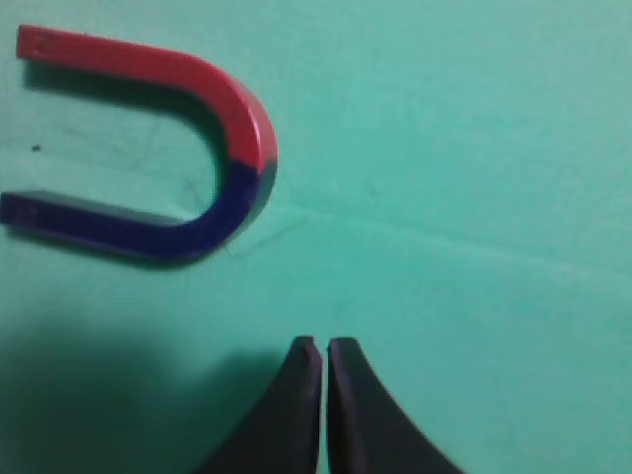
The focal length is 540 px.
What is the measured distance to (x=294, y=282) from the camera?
226 millimetres

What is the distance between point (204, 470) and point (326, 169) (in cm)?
15.5

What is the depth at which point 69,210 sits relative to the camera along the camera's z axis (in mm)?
216

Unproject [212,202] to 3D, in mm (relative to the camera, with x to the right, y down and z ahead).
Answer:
(-43, -14, 224)

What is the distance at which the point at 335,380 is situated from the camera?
0.097 meters

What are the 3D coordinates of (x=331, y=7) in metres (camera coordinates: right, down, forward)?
(0.006, -0.087, 0.201)

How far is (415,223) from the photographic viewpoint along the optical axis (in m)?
0.213

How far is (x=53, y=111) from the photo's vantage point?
0.228 m

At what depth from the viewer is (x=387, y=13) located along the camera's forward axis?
7.81 inches

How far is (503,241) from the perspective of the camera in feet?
0.688

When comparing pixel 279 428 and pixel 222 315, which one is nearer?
pixel 279 428

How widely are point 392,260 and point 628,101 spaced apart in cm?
10.4

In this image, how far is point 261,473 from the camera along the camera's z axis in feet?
0.226

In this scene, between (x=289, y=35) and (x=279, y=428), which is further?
(x=289, y=35)

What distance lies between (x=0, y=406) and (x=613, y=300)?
0.275 meters

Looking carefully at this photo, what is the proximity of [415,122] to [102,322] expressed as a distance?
0.528 feet

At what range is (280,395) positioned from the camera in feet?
0.294

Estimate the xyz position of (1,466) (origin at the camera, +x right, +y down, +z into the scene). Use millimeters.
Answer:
(-152, 111, 268)

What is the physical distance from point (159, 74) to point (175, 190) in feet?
0.162

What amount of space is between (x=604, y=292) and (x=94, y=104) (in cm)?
21.7
